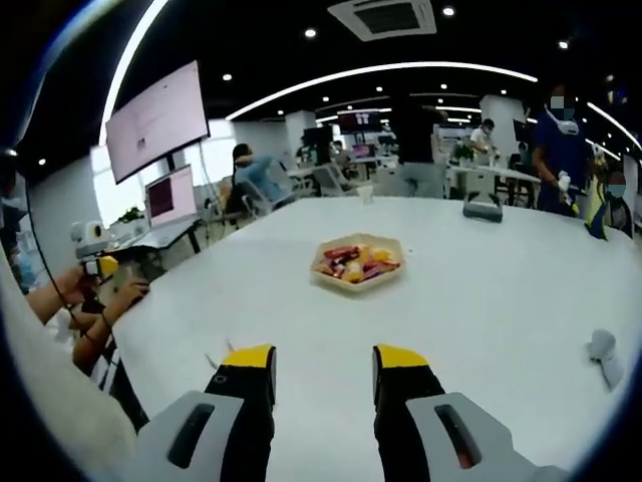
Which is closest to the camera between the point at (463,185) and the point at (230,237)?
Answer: point at (230,237)
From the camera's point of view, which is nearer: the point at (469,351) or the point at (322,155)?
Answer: point at (469,351)
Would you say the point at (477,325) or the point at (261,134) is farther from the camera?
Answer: point at (261,134)
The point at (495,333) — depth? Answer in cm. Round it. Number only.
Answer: 23
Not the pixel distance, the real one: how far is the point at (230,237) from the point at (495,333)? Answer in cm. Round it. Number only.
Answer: 90
